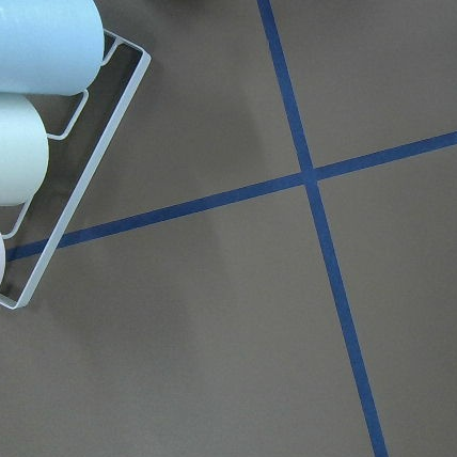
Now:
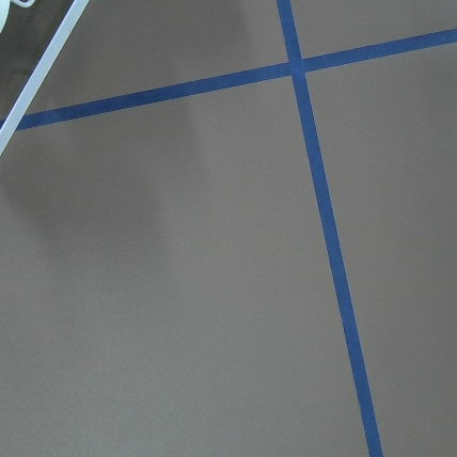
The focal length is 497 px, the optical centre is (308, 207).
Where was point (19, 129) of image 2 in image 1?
[60, 247]
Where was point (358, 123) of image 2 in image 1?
[369, 225]
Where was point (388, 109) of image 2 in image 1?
[397, 211]
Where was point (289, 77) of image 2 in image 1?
[303, 186]
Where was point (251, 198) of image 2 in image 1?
[272, 301]
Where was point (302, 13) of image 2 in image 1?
[311, 126]
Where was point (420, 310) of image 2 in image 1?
[439, 403]
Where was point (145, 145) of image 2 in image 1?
[173, 256]
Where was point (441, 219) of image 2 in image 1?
[455, 314]
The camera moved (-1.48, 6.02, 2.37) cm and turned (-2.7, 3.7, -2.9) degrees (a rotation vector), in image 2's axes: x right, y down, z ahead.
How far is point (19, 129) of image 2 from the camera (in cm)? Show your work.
In image 1: (60, 247)
Lens distortion: small
Without the rotation = (60, 247) rotated by (2.7, -3.7, 2.9) degrees = (18, 211)
Disparity in y = 211 - 129 = 82 px
Pixels from centre = 211 - 207 = 4 px
Depth = (focal length × move down - pixels from centre × move ahead) / disparity = (497 × 6.02 - 4 × 2.37) / 82 = (2991.94 - 9.48) / 82 = 2982.46 / 82 = 36.4 cm
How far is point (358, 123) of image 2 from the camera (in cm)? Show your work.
In image 1: (369, 225)
Lens distortion: small
Without the rotation = (369, 225) rotated by (2.7, -3.7, 2.9) degrees = (336, 204)
Disparity in y = 204 - 123 = 81 px
Pixels from centre = 204 - 207 = -3 px
Depth = (focal length × move down - pixels from centre × move ahead) / disparity = (497 × 6.02 - (-3) × 2.37) / 81 = (2991.94 - (-7.11)) / 81 = 2999.05 / 81 = 37.0 cm
